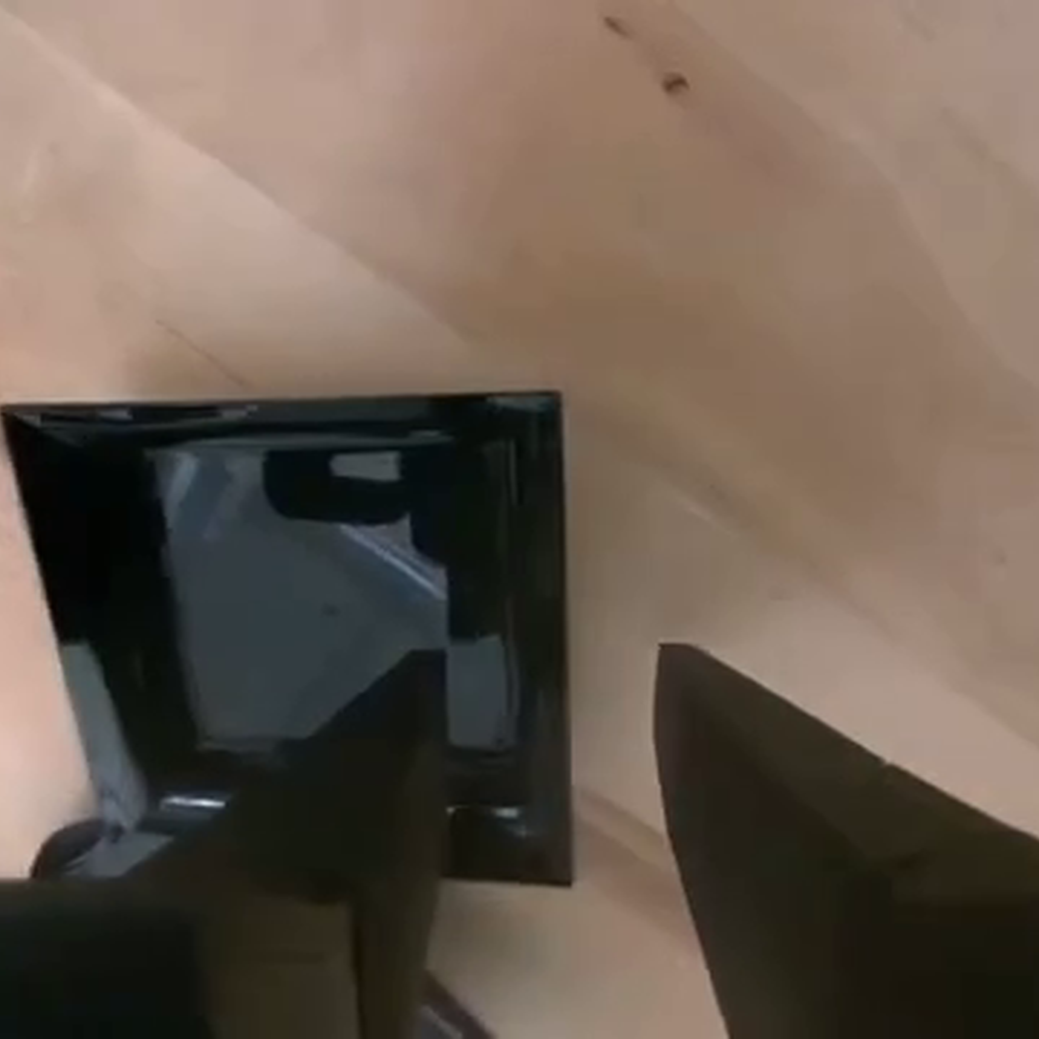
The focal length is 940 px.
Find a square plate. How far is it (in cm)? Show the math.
Pixel: (292, 621)
Edges: (61, 650), (563, 638)
Size in pixels = √((563 − 61)² + (650 − 638)²) = 502 px
Actual size ≈ 7.0 cm
Distance from the camera = focal length × actual size ÷ size in pixels = 940 × 7.0 ÷ 502 = 13.1 cm
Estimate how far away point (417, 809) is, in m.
0.076
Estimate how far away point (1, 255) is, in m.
0.114
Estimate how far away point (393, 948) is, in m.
0.070
